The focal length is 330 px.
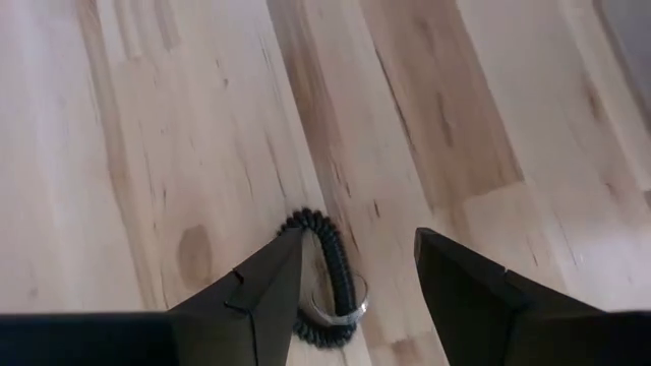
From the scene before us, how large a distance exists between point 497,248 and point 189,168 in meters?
0.15

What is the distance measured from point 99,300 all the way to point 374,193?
140 millimetres

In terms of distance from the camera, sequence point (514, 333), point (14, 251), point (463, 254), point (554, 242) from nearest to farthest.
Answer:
point (514, 333), point (463, 254), point (554, 242), point (14, 251)

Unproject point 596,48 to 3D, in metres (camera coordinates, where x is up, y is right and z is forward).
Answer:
(0.062, 0.121, 0.150)

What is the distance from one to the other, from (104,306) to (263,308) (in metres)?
0.14

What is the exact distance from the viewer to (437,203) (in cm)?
14.7

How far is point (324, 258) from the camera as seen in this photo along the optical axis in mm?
145

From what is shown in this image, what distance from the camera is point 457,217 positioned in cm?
14.6

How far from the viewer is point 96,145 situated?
0.545 ft

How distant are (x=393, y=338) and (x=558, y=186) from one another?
0.10 meters

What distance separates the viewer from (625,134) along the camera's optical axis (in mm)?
144

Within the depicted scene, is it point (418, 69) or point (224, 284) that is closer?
point (224, 284)

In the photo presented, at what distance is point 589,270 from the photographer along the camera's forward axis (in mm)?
138

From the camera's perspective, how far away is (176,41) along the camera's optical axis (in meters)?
0.17

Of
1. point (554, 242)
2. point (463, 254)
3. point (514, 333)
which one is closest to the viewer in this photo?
point (514, 333)

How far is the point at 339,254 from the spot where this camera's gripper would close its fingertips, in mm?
37

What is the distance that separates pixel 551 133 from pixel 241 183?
143 mm

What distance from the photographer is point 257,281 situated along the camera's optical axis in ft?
0.23

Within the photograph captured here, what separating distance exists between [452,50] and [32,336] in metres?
0.17

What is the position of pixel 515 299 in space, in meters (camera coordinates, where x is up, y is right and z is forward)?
(-0.021, 0.034, 0.061)

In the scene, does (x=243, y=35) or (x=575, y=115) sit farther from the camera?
(x=243, y=35)

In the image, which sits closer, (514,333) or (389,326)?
(514,333)

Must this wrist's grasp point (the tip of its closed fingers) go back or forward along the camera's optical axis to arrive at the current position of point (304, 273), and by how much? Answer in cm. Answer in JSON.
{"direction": "forward", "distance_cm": 3.9}

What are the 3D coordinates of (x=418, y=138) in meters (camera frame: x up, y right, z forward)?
(0.021, 0.040, 0.152)

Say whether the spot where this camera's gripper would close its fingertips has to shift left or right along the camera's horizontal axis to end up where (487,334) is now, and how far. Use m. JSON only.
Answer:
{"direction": "right", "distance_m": 0.021}

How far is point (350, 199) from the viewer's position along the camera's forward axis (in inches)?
5.95

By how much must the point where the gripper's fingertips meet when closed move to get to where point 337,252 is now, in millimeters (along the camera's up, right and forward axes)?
(-11, -8, 34)
